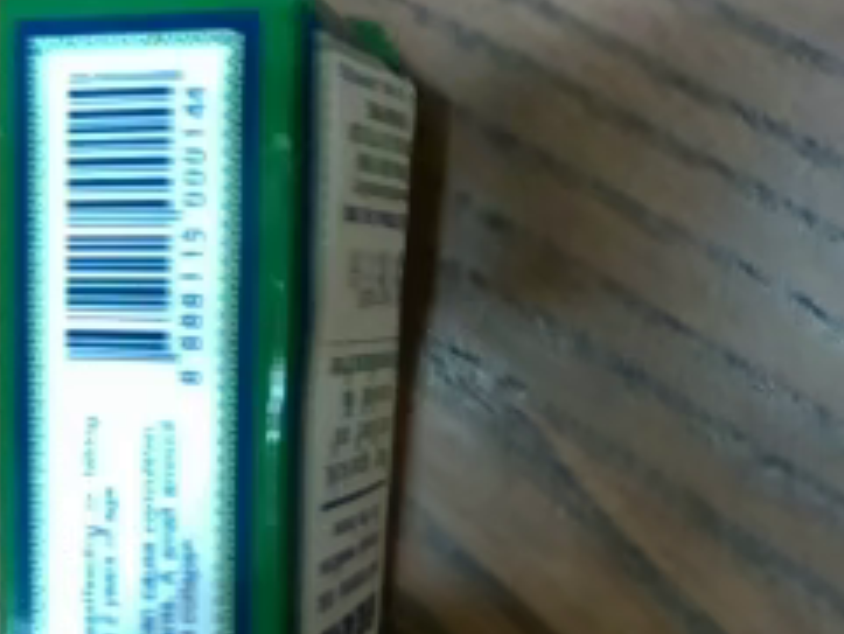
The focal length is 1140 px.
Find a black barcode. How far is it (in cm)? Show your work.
Location: (120, 106)
Endpoints: (117, 359), (122, 76)
Apparent span = sqrt((122 - 117)^2 + (359 - 76)^2) = 283 px
Physical span: about 2.3 cm
Depth = focal length * physical span / apparent span = 1140 * 2.3 / 283 = 9.3 cm
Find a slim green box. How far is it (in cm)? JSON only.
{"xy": [204, 110], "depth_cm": 8.9}
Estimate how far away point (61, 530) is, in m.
0.094
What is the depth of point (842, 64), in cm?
10.6
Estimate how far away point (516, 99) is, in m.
0.114
